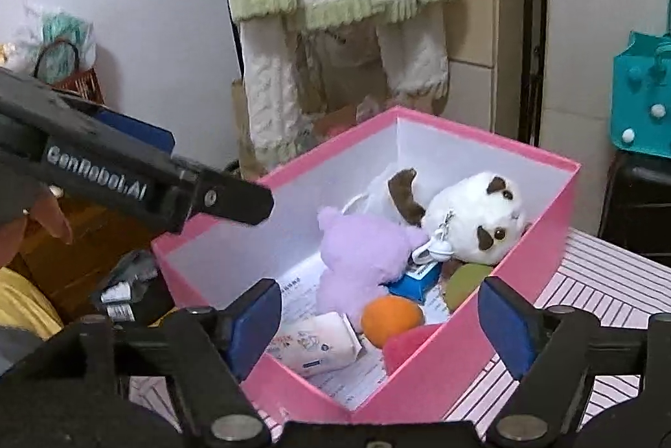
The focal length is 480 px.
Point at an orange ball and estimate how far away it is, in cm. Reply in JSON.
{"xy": [391, 318], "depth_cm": 35.9}
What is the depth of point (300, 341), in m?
0.351
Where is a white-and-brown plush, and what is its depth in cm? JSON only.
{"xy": [477, 207], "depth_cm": 37.4}
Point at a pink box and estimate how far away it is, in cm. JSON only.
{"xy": [454, 379], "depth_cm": 29.7}
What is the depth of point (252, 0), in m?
0.833
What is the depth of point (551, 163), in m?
0.399
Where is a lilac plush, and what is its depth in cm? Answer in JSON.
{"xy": [357, 253], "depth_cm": 40.1}
